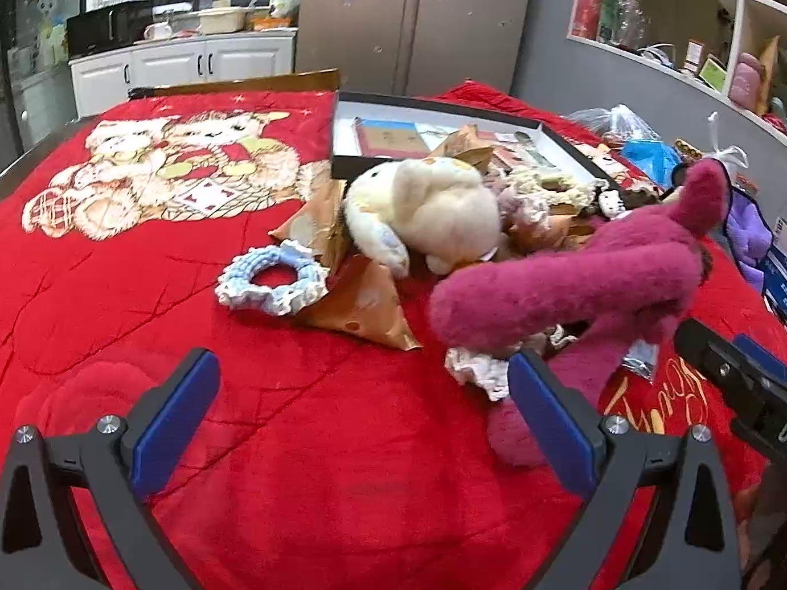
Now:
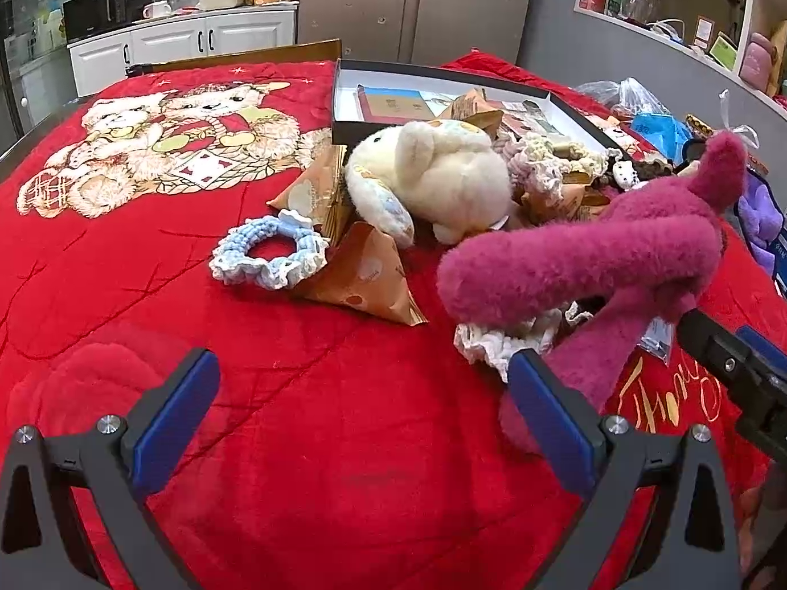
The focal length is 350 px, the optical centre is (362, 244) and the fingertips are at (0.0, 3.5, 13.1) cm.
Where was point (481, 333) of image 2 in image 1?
[470, 356]
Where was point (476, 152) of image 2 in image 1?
[468, 188]
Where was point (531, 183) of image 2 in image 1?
[519, 217]
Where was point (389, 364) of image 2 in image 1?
[385, 385]
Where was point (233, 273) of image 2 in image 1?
[239, 299]
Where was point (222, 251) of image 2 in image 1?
[227, 278]
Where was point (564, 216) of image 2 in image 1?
[551, 246]
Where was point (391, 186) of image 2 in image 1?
[387, 220]
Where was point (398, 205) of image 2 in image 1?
[394, 239]
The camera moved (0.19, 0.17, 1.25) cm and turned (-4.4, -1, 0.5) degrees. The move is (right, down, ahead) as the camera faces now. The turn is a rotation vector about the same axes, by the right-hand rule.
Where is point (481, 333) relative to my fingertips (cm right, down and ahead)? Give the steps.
In image 1: (470, 356)
Lens distortion: small
With the camera's turn undone = (470, 356) rotated by (4.4, 1, -0.5) degrees = (475, 327)
Shift in x = 475 - 481 = -6 px, too small to triangulate
Estimated depth: about 12.6 cm
Right of the camera: about 4.6 cm
Down from the camera: about 3.4 cm
From the fingertips = (right, down, depth) - fingertips = (4.6, 3.4, 12.6) - (0.0, 3.5, 13.1) = (4.6, -0.1, -0.5) cm
If I closed now, would that point be between the fingertips? maybe
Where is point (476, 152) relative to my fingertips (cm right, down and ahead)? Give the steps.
In image 1: (468, 188)
Lens distortion: small
With the camera's turn undone = (468, 188) rotated by (4.4, 1, -0.5) degrees = (476, 159)
Shift in y = 159 - 152 = 7 px, too small to triangulate
Estimated depth: about 16.6 cm
Right of the camera: about 5.8 cm
Down from the camera: about -4.7 cm
From the fingertips = (right, down, depth) - fingertips = (5.8, -4.7, 16.6) - (0.0, 3.5, 13.1) = (5.8, -8.2, 3.5) cm
If I closed now, would that point be between the fingertips? no
